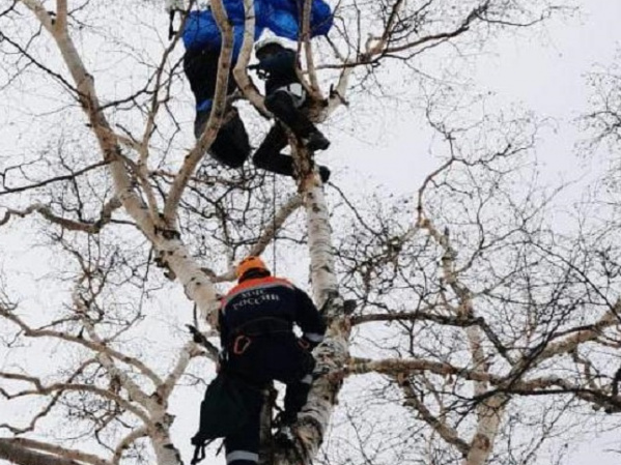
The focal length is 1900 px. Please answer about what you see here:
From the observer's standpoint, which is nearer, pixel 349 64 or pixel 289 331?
pixel 289 331

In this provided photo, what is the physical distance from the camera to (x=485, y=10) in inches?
538

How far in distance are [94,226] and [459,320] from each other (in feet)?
12.2

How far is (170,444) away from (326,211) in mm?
1688

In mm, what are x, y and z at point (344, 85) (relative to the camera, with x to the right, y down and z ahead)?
(241, -1037, 13402)

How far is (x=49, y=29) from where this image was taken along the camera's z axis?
1207cm

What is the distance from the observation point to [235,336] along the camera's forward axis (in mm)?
9723

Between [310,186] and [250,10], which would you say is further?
[310,186]

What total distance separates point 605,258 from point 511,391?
2.61ft

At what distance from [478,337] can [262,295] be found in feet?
19.0

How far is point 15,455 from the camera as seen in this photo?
21.0 feet

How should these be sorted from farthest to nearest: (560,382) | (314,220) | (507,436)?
(507,436) → (314,220) → (560,382)

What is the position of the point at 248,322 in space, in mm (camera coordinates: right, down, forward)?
(-317, 459, 9684)

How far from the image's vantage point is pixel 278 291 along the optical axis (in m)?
9.95

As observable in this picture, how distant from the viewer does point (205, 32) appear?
13.1 m

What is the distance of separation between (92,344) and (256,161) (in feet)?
5.88

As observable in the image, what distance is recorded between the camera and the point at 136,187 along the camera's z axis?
1230 cm

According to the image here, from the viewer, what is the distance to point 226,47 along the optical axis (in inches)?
383

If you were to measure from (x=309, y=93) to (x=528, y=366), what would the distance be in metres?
4.56

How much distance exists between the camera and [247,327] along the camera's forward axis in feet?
31.7

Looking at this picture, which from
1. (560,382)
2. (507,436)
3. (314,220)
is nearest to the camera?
(560,382)

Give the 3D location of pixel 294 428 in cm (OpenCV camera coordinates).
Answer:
(-8, 94, 916)

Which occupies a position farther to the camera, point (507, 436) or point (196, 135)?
point (507, 436)
